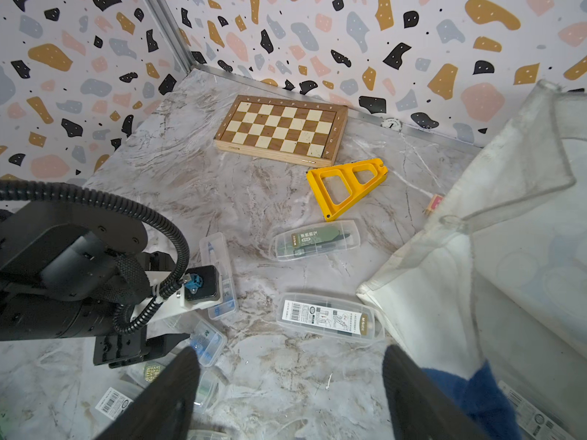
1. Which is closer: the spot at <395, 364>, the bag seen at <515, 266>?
Looks like the spot at <395, 364>.
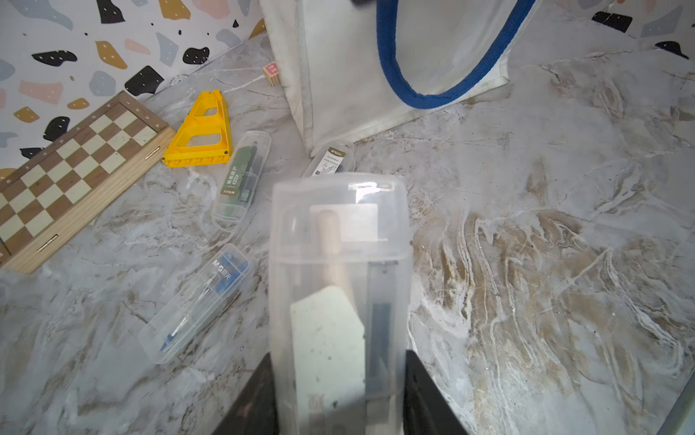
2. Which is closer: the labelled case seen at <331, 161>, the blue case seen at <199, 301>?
Looks like the blue case.
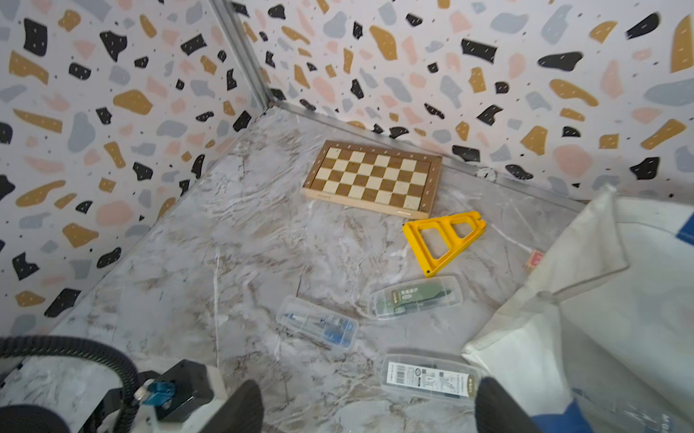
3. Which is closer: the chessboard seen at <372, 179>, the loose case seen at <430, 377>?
Looks like the loose case.
